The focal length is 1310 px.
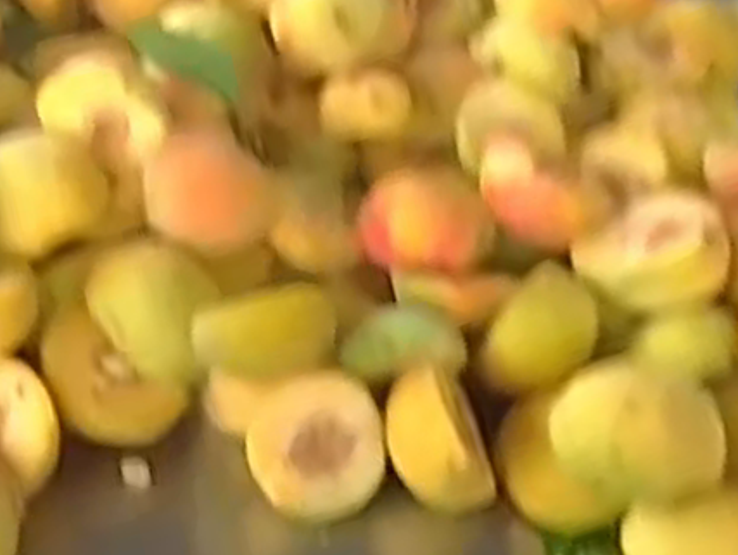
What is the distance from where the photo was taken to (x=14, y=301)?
1.696 ft

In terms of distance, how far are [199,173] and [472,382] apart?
0.147 m

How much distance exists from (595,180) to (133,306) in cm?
23.1

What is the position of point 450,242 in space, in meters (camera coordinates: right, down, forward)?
(0.035, -0.015, 0.582)

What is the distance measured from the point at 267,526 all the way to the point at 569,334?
14.9 centimetres

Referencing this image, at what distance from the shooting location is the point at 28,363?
53.1cm

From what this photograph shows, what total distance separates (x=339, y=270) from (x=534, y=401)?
109 millimetres

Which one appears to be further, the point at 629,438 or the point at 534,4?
the point at 534,4

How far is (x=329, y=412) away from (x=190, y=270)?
9.2 cm

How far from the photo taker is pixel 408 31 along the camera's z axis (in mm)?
683

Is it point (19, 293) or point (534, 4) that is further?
point (534, 4)

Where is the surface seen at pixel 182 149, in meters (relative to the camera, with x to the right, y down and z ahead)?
(-0.080, -0.055, 0.557)

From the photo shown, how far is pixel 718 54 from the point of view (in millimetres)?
698

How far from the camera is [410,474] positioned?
52.2 centimetres

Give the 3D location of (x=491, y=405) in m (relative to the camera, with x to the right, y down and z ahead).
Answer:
(0.051, 0.054, 0.559)

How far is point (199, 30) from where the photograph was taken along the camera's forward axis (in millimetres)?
631

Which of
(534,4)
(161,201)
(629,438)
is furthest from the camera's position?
(534,4)

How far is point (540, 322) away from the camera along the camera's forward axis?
54.7 cm

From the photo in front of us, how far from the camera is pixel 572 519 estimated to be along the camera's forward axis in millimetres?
518

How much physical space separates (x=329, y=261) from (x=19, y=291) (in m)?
0.140

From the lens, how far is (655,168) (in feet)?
2.075

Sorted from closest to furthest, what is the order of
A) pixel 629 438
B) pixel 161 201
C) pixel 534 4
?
pixel 629 438 < pixel 161 201 < pixel 534 4

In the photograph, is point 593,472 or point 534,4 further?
point 534,4
